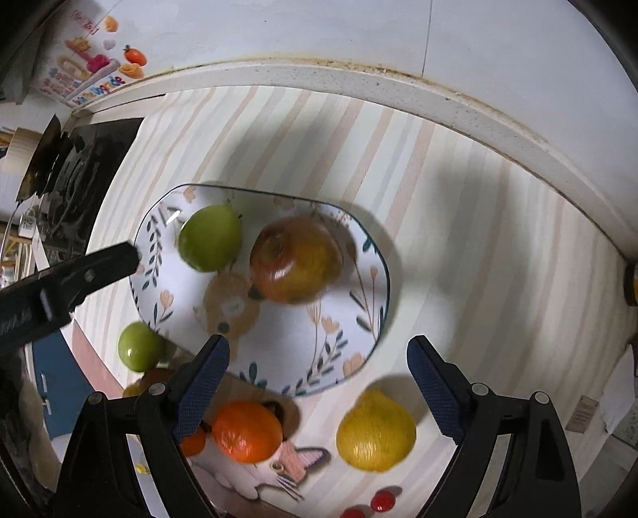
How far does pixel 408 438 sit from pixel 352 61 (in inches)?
13.19

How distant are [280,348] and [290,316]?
3.0 centimetres

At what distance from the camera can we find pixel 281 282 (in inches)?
6.04

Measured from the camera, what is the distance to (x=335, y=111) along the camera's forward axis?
22.7 cm

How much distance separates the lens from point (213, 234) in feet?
0.582

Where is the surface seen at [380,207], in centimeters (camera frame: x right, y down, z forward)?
(5.5, -5.6, 20.8)

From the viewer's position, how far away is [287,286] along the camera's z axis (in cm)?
15.4

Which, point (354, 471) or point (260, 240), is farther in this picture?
point (354, 471)

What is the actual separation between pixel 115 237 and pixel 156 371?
0.733ft

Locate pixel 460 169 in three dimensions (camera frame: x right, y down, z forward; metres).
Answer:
(0.140, -0.099, 0.196)

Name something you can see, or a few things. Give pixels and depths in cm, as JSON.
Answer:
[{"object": "flowery plate", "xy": [359, 319], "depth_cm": 18.6}, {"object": "small green fruit", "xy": [140, 351], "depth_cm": 19.6}, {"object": "yellow lemon", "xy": [375, 432], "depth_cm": 13.7}, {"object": "striped counter", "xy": [459, 223], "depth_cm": 19.2}]

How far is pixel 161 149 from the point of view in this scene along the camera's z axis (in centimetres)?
27.7

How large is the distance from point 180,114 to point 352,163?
0.945 ft

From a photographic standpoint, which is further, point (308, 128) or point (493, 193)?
point (308, 128)

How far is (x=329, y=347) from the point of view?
0.192 meters

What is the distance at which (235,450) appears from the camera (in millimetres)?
157

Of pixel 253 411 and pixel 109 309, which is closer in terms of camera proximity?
pixel 253 411

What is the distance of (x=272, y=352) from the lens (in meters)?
0.201
